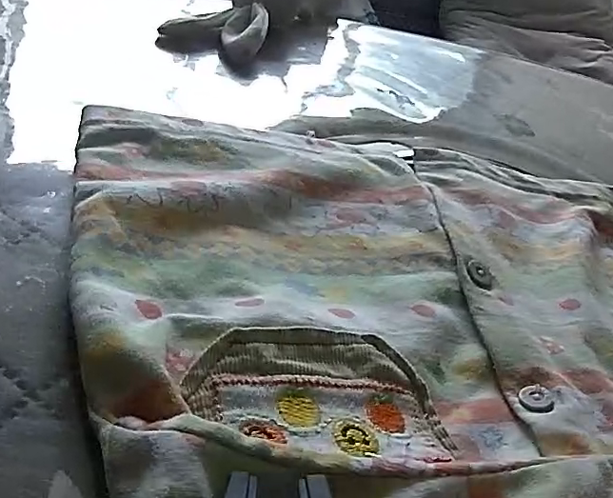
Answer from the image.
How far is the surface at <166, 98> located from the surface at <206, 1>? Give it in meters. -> 0.196 m
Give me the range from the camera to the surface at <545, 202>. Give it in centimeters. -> 38.2 cm
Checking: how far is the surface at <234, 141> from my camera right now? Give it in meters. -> 0.319 m
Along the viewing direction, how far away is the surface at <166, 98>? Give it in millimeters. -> 360 mm
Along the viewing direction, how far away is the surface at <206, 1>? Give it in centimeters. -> 52.0 cm
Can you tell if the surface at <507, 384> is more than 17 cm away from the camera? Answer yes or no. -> yes
